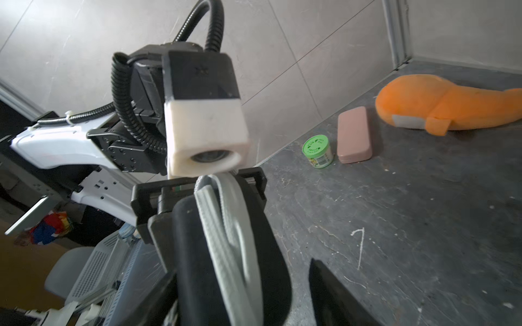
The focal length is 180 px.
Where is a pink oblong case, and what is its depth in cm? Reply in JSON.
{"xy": [354, 135], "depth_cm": 43.7}
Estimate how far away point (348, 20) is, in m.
0.527
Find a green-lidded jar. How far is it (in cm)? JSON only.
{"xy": [317, 150], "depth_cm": 45.0}
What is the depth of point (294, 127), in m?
0.680
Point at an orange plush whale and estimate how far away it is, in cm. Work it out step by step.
Location: (438, 103)
Edge pixels: (444, 135), (452, 82)
Apparent size = √((452 - 444)² + (135 - 82)²) = 54 px
Actual size ≈ 9.6 cm
Distance from the camera = focal length · actual size / apparent size = 180 · 9.6 / 54 = 32.0 cm
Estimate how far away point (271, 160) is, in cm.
62.9
